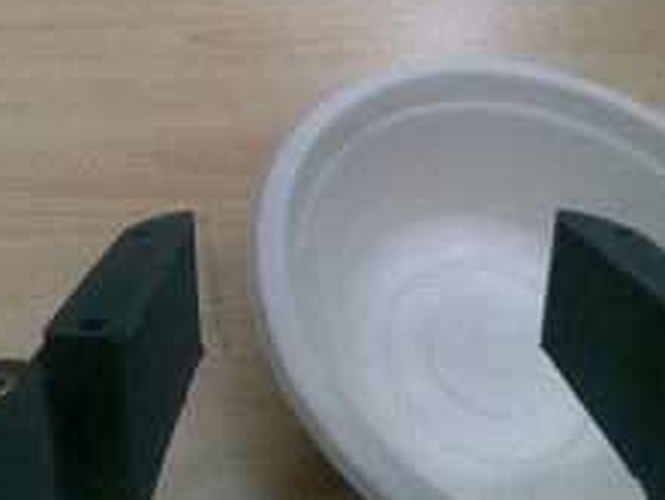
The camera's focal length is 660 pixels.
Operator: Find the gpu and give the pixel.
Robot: This photo doesn't show any gpu.
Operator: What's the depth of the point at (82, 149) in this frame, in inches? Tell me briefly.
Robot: Depth: 7.7 inches.
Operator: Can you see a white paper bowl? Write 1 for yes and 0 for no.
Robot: 1
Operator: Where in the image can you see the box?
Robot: I can't find the box in this picture.
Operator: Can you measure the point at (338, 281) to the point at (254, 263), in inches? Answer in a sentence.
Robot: They're about 1.8 inches apart.
